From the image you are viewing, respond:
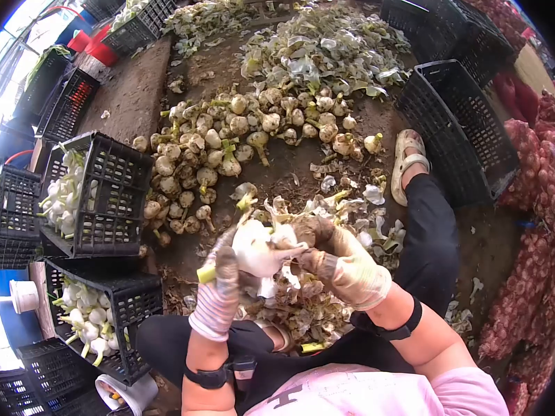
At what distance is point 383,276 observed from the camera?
21.9 cm

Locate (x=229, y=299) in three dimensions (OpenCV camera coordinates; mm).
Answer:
(-53, 104, 222)

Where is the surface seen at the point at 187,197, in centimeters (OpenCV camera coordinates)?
(-28.3, -3.4, 63.2)

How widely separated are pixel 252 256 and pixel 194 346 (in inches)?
6.25

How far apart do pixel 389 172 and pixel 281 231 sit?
21.23 inches

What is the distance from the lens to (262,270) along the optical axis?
22.8 cm

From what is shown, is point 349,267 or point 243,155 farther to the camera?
point 243,155

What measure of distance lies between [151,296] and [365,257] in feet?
1.941

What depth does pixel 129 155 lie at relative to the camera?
1.446 feet

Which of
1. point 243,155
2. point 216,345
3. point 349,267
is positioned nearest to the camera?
point 349,267

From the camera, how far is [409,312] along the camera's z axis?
0.697ft

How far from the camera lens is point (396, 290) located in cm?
22.2

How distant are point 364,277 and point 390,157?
0.554 metres

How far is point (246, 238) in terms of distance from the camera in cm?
23.4

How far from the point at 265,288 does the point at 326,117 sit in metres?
0.518

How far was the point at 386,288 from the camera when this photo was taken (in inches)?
8.33

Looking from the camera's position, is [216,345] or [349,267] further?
[216,345]

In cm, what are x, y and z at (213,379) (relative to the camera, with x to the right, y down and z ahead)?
(-8.6, 23.7, 21.3)

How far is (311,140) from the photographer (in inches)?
25.71

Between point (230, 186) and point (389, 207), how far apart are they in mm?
508

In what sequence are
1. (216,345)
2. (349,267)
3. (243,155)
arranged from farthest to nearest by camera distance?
1. (243,155)
2. (216,345)
3. (349,267)

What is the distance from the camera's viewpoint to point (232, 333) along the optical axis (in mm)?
396
